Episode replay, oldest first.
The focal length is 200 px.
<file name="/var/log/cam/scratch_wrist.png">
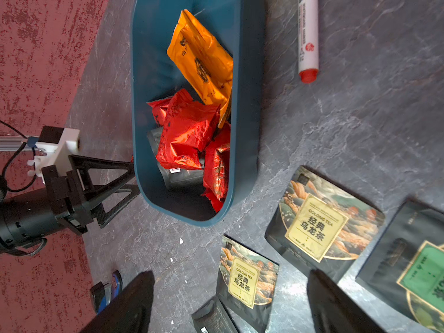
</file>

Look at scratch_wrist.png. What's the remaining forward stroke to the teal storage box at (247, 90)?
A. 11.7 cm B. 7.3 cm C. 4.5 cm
A
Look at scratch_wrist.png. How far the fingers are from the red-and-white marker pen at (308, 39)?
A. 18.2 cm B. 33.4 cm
A
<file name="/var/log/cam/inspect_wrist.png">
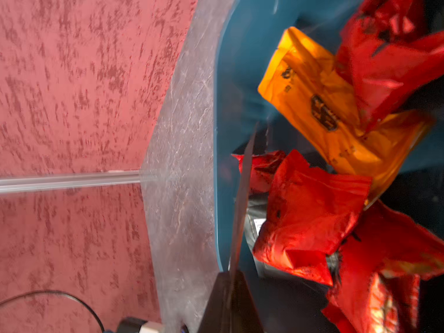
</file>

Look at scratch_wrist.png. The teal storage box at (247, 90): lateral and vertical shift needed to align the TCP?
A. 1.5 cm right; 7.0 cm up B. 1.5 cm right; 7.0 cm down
A
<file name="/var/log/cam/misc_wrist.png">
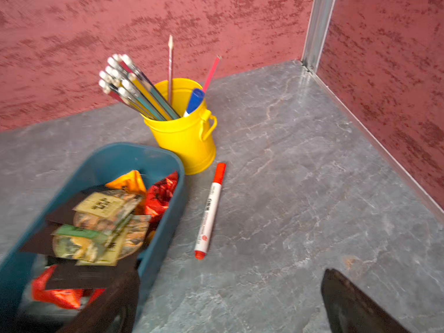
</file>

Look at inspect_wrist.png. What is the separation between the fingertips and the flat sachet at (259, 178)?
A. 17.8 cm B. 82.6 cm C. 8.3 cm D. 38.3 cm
C
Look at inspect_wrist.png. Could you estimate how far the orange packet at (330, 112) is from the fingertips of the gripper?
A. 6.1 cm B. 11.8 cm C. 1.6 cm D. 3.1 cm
B
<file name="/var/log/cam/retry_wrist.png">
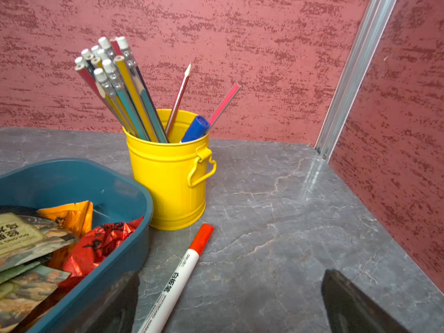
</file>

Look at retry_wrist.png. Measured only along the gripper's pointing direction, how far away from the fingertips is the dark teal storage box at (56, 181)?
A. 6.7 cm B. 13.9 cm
B
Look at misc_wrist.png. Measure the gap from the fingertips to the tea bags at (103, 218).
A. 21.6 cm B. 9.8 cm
A
